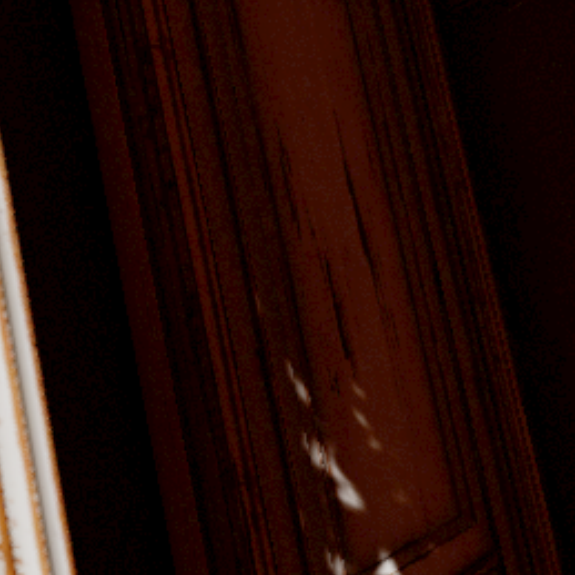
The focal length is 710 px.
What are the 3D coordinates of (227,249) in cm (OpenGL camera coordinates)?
(-10, 7, -147)

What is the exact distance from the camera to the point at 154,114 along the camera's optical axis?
57.8 inches

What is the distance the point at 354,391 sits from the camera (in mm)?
1919

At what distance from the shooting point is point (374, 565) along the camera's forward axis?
5.78 feet

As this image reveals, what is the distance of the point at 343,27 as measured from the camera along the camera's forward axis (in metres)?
2.50

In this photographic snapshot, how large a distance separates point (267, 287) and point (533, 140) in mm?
2099

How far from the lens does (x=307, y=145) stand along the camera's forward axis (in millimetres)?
2096

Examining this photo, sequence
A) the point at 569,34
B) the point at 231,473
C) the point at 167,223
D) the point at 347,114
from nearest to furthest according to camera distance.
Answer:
the point at 231,473 < the point at 167,223 < the point at 347,114 < the point at 569,34

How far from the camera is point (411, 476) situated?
2.03 meters

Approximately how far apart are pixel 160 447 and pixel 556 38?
277 cm

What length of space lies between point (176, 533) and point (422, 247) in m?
1.44

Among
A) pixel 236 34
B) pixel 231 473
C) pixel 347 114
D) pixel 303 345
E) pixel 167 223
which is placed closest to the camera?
pixel 231 473

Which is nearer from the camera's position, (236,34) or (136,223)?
(136,223)

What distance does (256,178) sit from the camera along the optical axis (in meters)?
1.81

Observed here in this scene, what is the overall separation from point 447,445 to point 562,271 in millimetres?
1285

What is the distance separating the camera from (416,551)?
1.91 metres

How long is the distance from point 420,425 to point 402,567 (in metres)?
0.47

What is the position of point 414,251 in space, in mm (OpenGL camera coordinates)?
(446, 117, -2412)

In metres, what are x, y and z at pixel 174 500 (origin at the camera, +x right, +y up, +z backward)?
(-0.20, -0.40, -1.35)

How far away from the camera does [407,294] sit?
7.64 feet

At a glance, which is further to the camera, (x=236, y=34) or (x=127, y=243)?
(x=236, y=34)

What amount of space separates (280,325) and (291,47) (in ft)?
3.07

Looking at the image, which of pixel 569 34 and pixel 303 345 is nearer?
pixel 303 345
